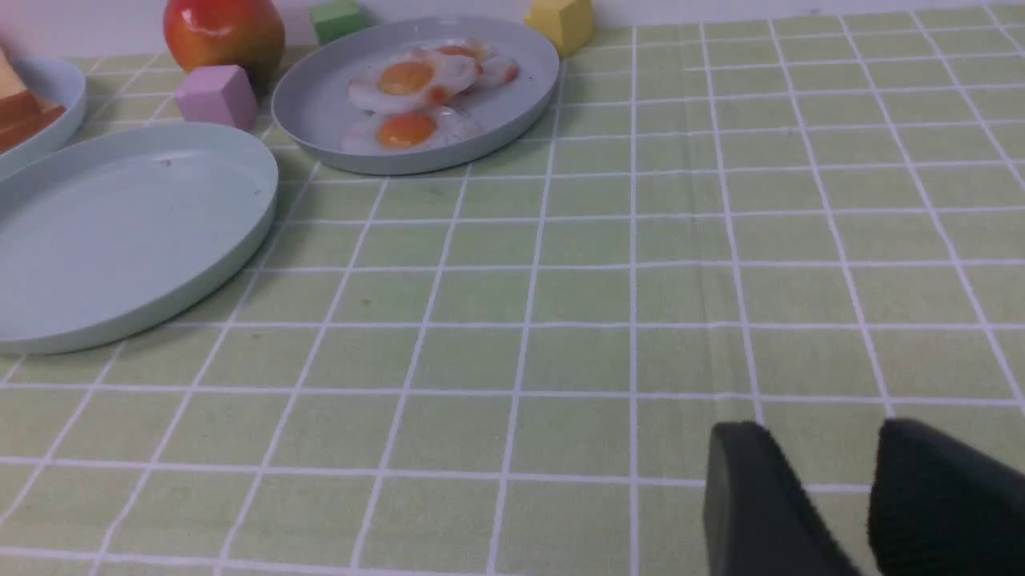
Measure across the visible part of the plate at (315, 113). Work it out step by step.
Actual size ~ 18.4 cm
Opposite edges: (273, 115), (558, 77)
Apparent size = sqrt((558 - 273)**2 + (115 - 77)**2) = 288 px
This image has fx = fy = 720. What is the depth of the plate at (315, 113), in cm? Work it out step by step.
Distance = focal length * actual size / apparent size = 720 * 18.4 / 288 = 46.0 cm
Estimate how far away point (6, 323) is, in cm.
36.6
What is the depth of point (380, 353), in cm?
32.6
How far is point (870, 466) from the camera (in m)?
0.26
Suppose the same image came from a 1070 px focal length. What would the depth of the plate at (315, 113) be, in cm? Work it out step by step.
Distance = focal length * actual size / apparent size = 1070 * 18.4 / 288 = 68.4 cm
